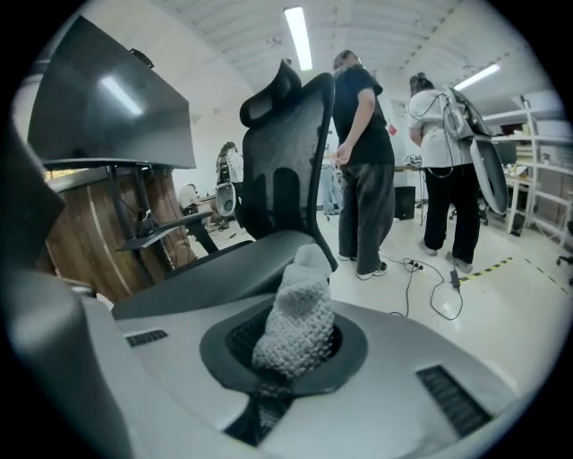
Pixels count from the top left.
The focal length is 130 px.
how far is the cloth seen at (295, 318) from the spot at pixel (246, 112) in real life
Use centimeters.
A string stretched from the spot at pixel (246, 112) to the cloth seen at (295, 318) would measure 63.2 centimeters.
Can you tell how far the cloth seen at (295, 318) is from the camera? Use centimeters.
The depth at the cloth seen at (295, 318) is 7.3 centimeters.
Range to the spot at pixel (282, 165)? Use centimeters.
The spot at pixel (282, 165) lies at roughly 38.2 centimeters from the camera.
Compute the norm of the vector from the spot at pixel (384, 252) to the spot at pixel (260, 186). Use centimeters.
The segment joining the spot at pixel (384, 252) and the spot at pixel (260, 186) has a length of 119.4 centimeters.
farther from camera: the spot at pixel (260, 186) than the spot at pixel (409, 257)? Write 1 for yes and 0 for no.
0
